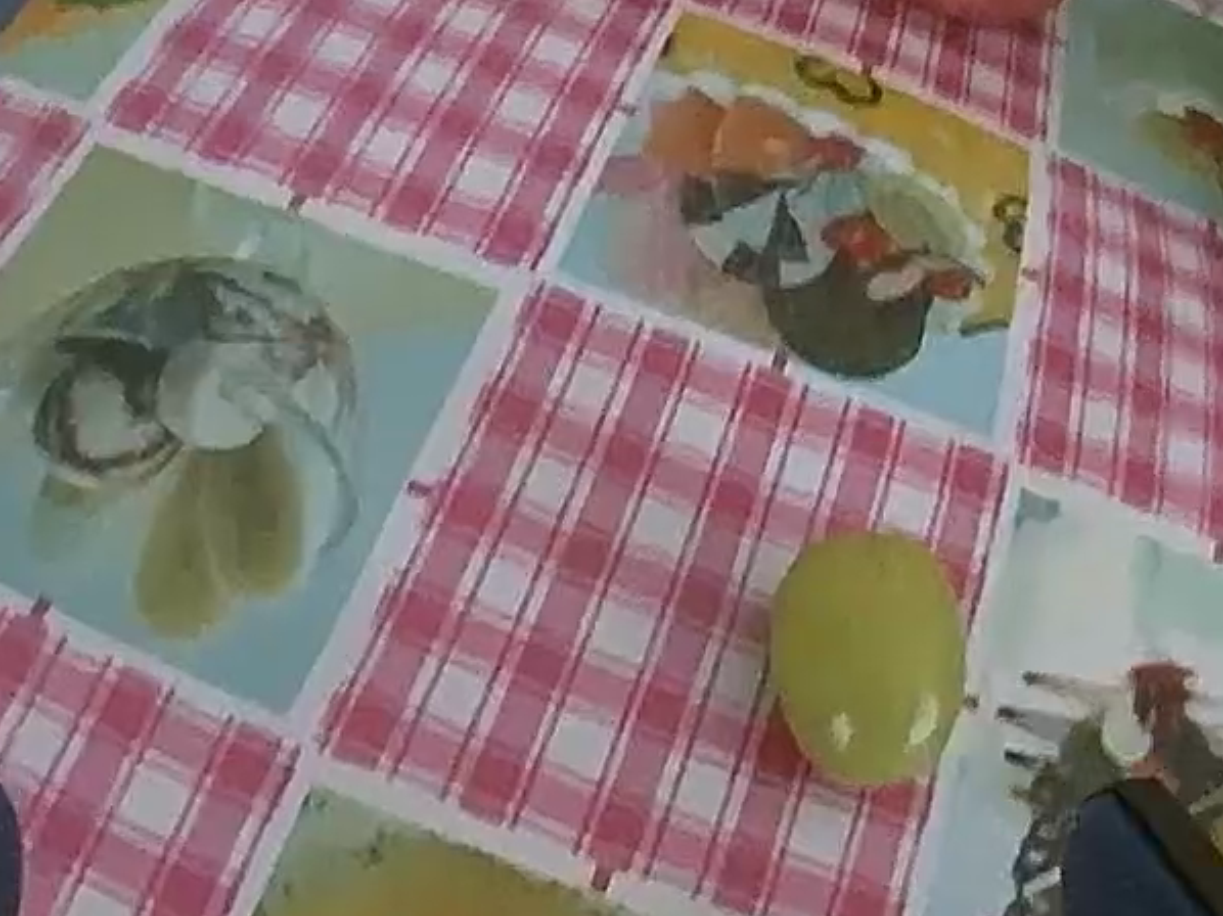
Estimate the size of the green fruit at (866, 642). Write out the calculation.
Physical size ≈ 5.0 cm
Opposite edges: (866, 530), (866, 790)
Size in the image = 790 − 530 = 260 px
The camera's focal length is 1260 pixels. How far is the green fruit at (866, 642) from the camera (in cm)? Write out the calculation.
Depth = focal length × physical size ÷ size in the image = 1260 × 5.0 ÷ 260 = 24.2 cm
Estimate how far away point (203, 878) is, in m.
0.217
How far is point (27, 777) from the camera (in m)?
0.221
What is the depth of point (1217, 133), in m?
0.379
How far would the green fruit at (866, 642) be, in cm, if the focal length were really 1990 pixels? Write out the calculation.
Depth = focal length × physical size ÷ size in the image = 1990 × 5.0 ÷ 260 = 38.3 cm
